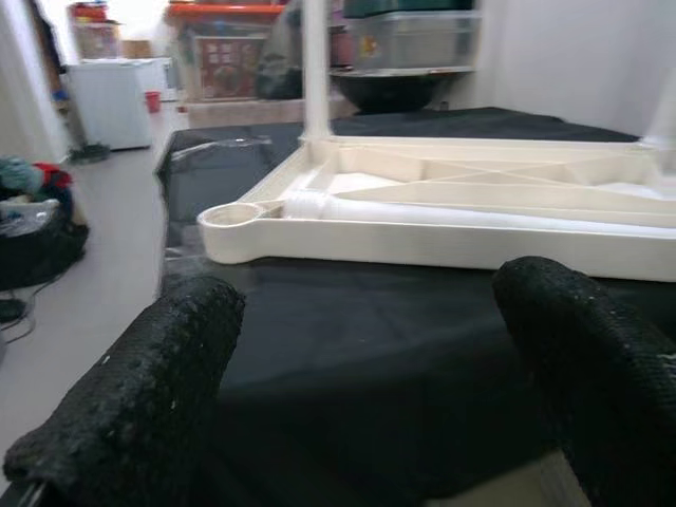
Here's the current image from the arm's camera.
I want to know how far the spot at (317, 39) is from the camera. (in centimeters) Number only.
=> 56.2
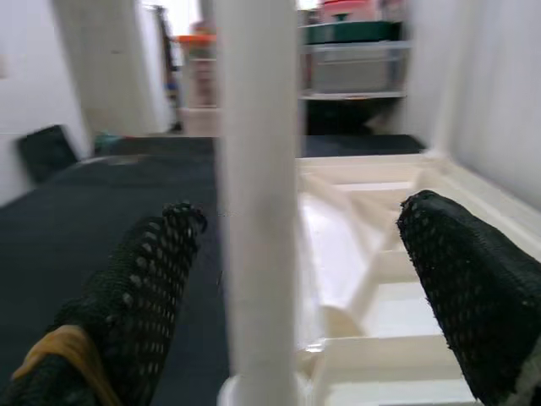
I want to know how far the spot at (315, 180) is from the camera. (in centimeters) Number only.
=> 61.1
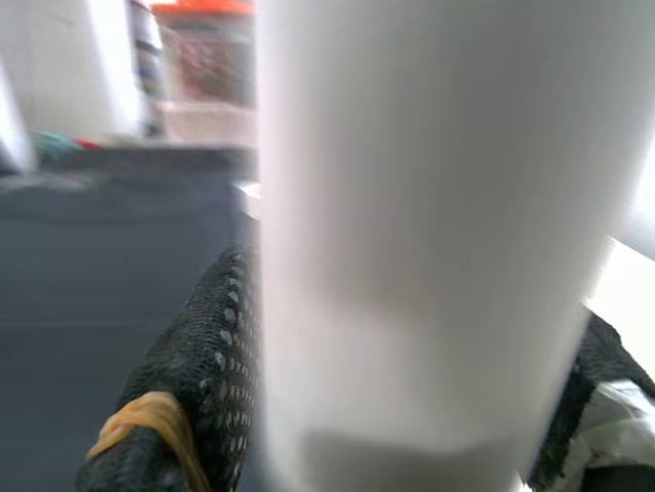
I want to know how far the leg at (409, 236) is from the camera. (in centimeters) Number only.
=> 5.6
